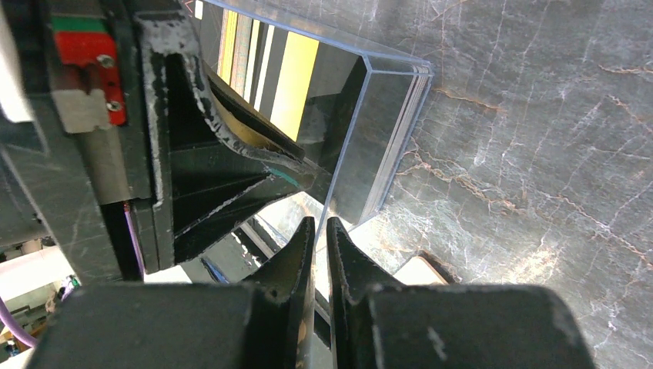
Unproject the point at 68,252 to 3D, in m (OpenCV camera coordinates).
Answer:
(-0.063, 0.016, 0.081)

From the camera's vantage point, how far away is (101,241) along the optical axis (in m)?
0.08

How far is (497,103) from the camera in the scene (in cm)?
14.6

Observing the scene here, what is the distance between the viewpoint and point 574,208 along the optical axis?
0.14 m

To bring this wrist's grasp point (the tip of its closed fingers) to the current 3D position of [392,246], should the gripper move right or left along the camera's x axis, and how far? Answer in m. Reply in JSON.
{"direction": "right", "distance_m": 0.041}

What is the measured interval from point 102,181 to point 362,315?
0.07 meters

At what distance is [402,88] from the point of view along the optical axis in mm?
154

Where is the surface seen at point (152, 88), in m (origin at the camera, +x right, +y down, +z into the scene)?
(-0.034, -0.019, 0.065)

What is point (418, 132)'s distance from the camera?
17.2 centimetres

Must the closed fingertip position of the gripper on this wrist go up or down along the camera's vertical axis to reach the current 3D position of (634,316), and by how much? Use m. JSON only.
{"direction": "down", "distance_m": 0.036}

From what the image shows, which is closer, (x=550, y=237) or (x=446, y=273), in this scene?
(x=550, y=237)

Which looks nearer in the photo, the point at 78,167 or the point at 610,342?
the point at 78,167

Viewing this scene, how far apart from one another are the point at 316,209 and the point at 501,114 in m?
0.13

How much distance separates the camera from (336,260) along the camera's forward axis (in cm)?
9.3

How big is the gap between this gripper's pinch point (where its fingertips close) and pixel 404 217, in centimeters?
6.1

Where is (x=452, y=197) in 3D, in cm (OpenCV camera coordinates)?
(6.5, 0.6, 16.9)

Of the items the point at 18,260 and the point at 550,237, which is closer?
the point at 550,237

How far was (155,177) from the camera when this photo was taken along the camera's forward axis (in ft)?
0.28

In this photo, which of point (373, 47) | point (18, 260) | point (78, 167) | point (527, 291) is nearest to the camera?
point (527, 291)

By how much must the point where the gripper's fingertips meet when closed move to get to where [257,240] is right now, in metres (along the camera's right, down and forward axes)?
(-0.057, 0.030, 0.139)

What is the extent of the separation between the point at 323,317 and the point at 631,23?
236mm

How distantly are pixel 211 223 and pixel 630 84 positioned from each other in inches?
6.52

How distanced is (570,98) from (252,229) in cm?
23.6

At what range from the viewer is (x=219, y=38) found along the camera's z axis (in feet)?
0.77

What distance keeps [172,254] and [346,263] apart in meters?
0.07

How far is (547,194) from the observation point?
14.2cm

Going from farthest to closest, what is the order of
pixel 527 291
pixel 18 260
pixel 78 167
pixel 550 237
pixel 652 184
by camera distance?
pixel 18 260
pixel 550 237
pixel 652 184
pixel 78 167
pixel 527 291
